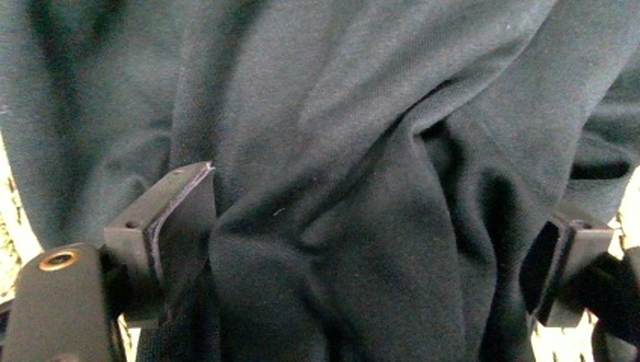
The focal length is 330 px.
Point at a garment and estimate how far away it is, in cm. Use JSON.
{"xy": [385, 116], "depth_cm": 8.2}
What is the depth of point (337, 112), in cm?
8.4
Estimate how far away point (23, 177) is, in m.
0.09
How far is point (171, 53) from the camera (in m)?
0.09
